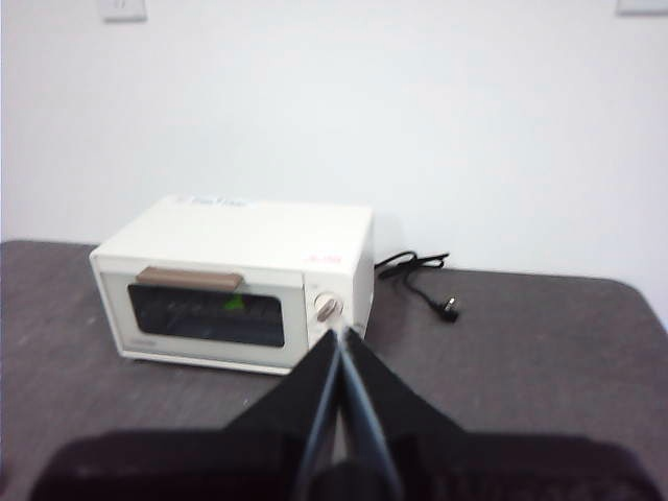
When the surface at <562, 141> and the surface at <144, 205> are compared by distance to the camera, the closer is the surface at <562, 141>.
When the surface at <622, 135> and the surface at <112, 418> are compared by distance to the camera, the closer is the surface at <112, 418>.
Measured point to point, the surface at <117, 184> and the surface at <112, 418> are fifty-four centimetres apart.
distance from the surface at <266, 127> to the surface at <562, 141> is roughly fifty-three centimetres
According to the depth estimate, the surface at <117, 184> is ninety-nine centimetres from the camera.
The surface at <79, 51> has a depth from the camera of eighty-seven centimetres.
